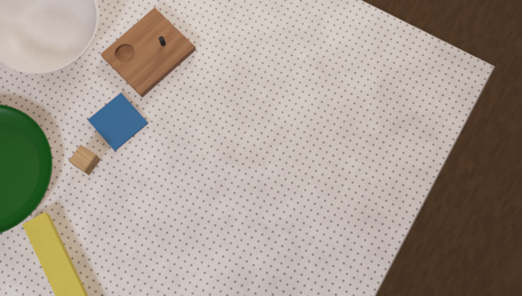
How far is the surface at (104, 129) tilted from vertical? about 90 deg
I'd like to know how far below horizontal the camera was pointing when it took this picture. about 74 deg
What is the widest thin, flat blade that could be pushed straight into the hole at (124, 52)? about 1.1 inches
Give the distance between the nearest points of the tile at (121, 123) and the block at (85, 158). about 0.8 inches
